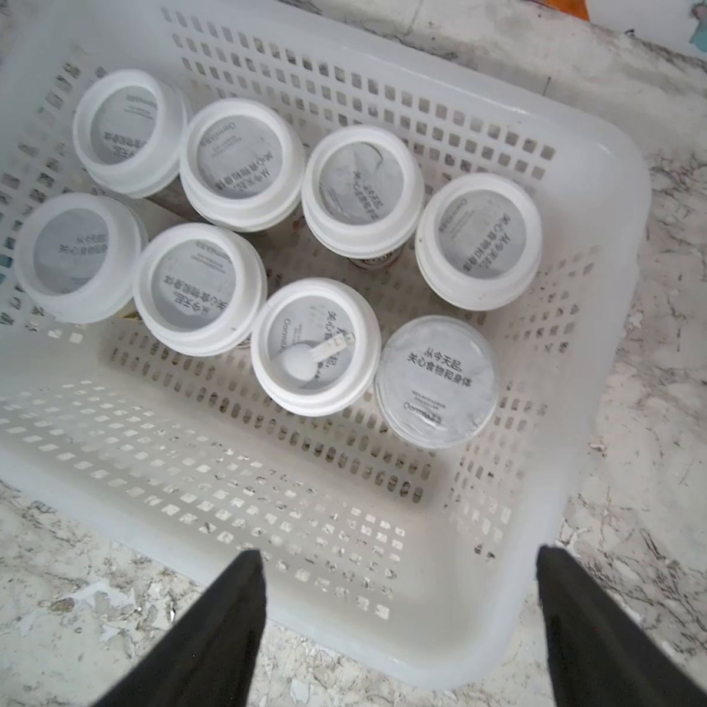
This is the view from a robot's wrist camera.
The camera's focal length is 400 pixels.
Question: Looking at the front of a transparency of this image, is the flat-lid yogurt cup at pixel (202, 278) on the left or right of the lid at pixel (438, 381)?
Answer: left

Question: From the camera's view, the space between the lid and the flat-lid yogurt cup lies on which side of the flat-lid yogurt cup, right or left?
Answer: right

